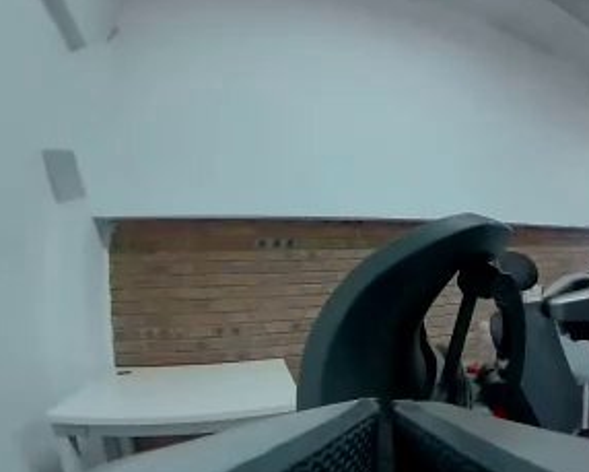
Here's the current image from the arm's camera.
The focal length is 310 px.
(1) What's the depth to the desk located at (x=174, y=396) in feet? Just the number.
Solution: 3.4
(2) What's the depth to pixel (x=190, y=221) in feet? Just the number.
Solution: 5.1
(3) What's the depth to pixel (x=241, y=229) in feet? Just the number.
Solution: 5.1
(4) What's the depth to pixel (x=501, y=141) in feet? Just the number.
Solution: 5.7
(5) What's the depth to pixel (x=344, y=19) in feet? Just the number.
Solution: 5.5
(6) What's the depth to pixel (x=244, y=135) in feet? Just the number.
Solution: 4.9
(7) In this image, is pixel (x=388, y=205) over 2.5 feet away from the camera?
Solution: Yep.
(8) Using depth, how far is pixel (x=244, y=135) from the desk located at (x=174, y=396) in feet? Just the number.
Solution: 3.7
